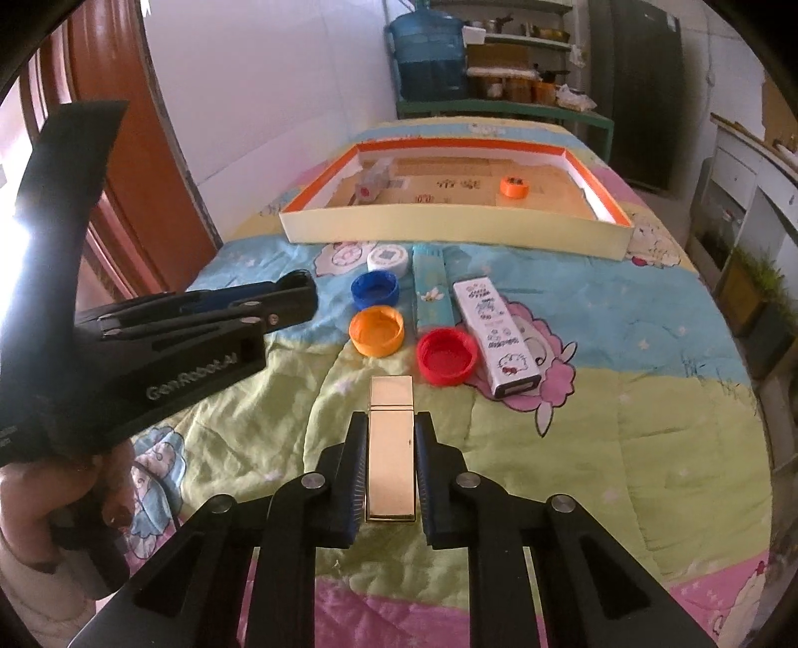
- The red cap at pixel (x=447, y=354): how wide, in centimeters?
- Approximately 3.2 cm
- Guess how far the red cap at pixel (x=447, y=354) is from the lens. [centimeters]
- Approximately 16.3 cm
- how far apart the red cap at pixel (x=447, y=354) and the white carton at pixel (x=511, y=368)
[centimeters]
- Approximately 3.6 cm
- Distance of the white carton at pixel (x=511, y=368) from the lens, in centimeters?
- Approximately 14.3 cm
